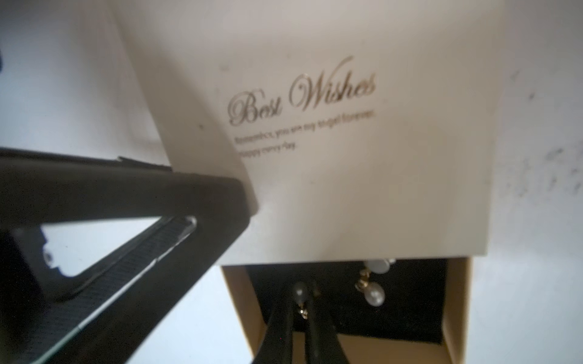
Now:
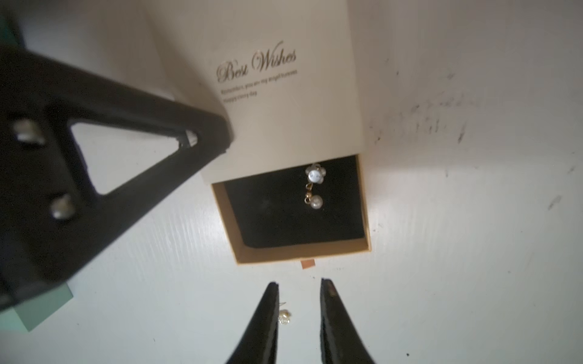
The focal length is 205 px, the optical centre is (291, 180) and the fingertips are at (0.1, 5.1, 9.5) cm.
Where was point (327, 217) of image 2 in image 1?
[389, 311]
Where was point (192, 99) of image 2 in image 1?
[189, 149]
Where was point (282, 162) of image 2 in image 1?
[335, 253]
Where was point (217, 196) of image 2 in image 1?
[229, 282]
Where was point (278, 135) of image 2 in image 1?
[332, 213]
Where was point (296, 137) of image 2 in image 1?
[364, 218]
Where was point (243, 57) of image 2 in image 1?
[274, 84]
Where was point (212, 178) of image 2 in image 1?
[223, 260]
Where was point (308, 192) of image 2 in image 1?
[362, 280]
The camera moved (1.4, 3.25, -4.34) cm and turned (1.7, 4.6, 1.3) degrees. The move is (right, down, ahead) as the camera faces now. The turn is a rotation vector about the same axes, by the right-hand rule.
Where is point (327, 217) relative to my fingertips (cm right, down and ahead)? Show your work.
In image 1: (389, 311)
Lens distortion: small
Without the rotation = (389, 311) rotated by (-1.7, -4.6, -1.3) degrees = (374, 313)
Shift in y = 313 − 217 = 96 px
Pixels from centre = 313 − 180 = 133 px
Depth = (focal length × move down − pixels from centre × move ahead) / shift = (205 × 3.25 − 133 × (-4.34)) / 96 = (666.25 − (-577.22)) / 96 = 1243.47 / 96 = 13.0 cm
Right of the camera = (x − centre x) × depth / focal length = (327 − 291) × 13.0 / 205 = 2.3 cm
Down from the camera = (y − centre y) × depth / focal length = (217 − 180) × 13.0 / 205 = 2.3 cm
Offset = (right, down, depth) − fingertips = (2.3, 2.3, 13.0) − (0.1, 5.1, 9.5) = (2.2, -2.8, 3.5) cm
Between the fingers? no
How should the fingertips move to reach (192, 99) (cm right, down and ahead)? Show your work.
In image 1: (189, 149)
Lens distortion: small
Without the rotation = (189, 149) rotated by (-1.7, -4.6, -1.3) degrees = (167, 157)
Shift in y = 157 − 99 = 58 px
Pixels from centre = 157 − 180 = -23 px
Depth = (focal length × move down − pixels from centre × move ahead) / shift = (205 × 3.25 − (-23) × (-4.34)) / 58 = (666.25 − 99.82) / 58 = 566.43 / 58 = 9.8 cm
Right of the camera ≈ -4.7 cm
Down from the camera ≈ -3.6 cm
Offset = (right, down, depth) − fingertips = (-4.7, -3.6, 9.8) − (0.1, 5.1, 9.5) = (-4.8, -8.7, 0.3) cm
Between the fingers? no
